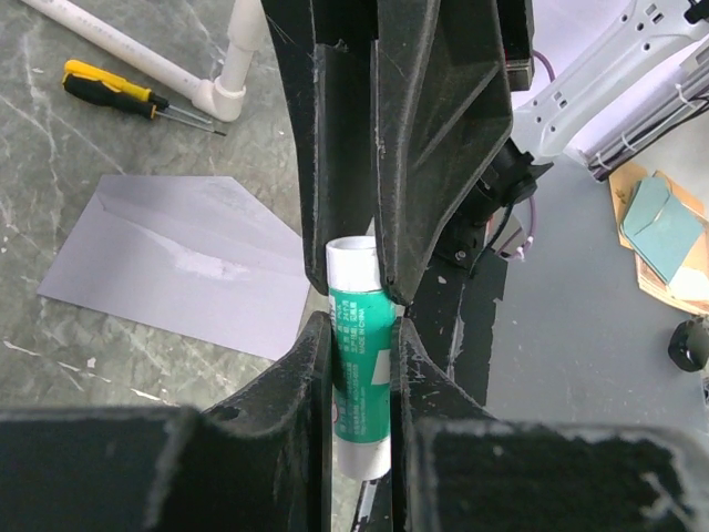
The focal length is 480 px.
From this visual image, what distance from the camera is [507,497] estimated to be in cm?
3.0

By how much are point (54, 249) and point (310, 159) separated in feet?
1.282

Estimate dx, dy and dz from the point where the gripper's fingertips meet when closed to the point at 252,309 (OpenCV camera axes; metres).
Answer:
(-0.104, 0.024, 0.324)

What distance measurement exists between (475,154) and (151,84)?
0.504 m

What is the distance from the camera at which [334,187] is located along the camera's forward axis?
0.442 ft

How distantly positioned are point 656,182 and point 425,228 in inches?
36.77

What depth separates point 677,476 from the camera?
30 mm

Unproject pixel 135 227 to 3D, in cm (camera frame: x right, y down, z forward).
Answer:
(-20.4, -3.6, 46.2)

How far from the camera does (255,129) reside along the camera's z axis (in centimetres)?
58.4

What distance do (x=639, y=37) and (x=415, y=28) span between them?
41.2cm

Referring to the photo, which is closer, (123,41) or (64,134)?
(64,134)

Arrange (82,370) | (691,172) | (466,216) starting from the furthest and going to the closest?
1. (691,172)
2. (466,216)
3. (82,370)

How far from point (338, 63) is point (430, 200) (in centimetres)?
4.6

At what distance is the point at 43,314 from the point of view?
0.408 m

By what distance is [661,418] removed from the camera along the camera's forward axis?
2.060ft

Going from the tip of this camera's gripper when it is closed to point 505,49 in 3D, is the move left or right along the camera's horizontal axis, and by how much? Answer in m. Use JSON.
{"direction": "right", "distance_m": 0.047}

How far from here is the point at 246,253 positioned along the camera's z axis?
490 mm

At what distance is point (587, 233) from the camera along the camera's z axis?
751mm

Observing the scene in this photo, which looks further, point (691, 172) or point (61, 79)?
point (691, 172)

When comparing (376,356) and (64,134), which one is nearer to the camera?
(376,356)

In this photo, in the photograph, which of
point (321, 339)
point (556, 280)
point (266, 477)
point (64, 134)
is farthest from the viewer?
point (556, 280)

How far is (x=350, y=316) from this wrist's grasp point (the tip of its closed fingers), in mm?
22

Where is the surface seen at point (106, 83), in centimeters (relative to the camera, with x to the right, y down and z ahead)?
(-25.4, -18.8, 50.9)

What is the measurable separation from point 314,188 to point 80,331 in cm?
36.0

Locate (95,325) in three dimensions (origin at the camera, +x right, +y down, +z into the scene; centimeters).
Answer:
(-21.8, 5.0, 41.9)

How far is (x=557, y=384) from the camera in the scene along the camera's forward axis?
0.582m

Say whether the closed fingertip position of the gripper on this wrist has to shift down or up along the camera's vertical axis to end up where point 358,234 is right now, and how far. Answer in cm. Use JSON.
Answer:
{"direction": "up", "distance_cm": 2.8}
